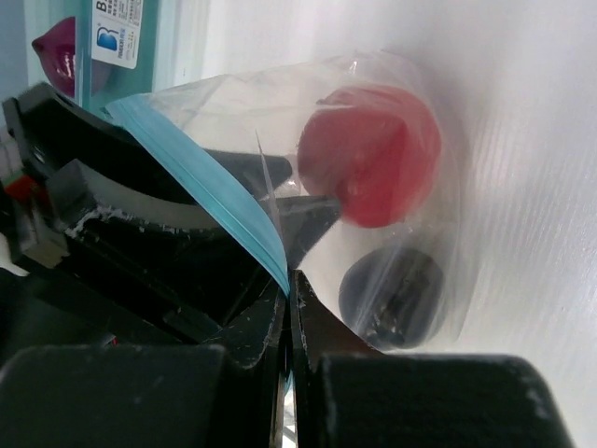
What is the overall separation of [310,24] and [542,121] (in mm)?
163

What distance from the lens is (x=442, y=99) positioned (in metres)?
0.21

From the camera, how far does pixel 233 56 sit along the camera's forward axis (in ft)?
0.99

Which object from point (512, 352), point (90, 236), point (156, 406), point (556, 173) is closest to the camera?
point (156, 406)

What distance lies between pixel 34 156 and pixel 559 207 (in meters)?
0.23

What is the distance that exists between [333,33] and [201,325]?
21.1 cm

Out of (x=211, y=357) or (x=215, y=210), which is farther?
(x=215, y=210)

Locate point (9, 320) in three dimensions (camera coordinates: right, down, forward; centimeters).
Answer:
(-9.4, 3.0, 11.8)

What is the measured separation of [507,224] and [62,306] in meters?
0.21

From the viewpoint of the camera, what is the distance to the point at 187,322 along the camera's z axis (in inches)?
5.21

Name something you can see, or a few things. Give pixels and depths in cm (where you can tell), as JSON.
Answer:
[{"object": "red ball", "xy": [373, 154], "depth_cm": 21.5}, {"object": "blue strip", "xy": [204, 177]}]

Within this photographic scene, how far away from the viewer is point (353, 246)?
0.27 meters

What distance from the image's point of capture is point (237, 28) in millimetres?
295

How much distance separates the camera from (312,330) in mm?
86

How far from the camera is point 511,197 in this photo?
202 millimetres

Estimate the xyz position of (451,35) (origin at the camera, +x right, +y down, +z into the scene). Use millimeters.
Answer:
(88, -110, 207)

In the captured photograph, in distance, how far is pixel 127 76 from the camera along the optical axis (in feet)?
1.08

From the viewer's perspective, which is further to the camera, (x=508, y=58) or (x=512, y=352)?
(x=512, y=352)
